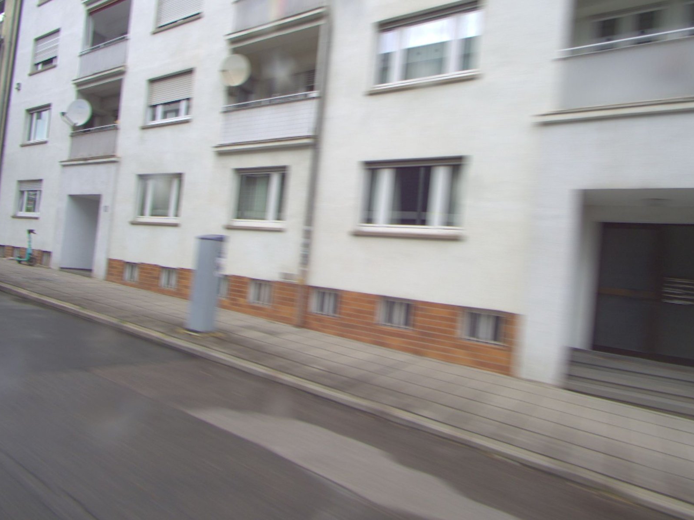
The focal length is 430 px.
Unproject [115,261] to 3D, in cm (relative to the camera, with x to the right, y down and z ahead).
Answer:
(-704, 7, 1335)

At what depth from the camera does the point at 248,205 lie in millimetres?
10948

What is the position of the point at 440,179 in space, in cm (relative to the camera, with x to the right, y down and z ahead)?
(172, -142, 781)

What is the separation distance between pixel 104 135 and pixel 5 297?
616 centimetres

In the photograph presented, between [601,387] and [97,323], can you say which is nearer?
[601,387]

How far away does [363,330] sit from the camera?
326 inches

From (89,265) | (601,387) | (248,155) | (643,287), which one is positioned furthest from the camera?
(89,265)

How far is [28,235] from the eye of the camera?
16814 mm

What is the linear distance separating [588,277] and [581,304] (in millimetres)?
463

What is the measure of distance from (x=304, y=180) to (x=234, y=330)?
11.3 feet

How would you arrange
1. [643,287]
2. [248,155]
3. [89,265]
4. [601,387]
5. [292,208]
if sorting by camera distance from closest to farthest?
[601,387]
[643,287]
[292,208]
[248,155]
[89,265]

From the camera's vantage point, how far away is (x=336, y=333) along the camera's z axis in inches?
339

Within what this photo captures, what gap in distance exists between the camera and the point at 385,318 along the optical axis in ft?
26.6

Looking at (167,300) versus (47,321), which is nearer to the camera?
(47,321)

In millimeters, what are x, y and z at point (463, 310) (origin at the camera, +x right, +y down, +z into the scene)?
(1986, 824, 7224)

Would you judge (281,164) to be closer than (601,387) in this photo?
No

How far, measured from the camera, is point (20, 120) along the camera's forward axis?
1802cm

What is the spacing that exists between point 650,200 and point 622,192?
0.60 m

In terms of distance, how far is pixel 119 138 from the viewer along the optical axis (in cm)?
1378

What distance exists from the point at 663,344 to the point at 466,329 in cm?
313

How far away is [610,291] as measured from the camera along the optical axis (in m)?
7.10

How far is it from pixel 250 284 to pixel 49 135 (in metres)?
11.9

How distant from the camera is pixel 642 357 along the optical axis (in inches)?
268
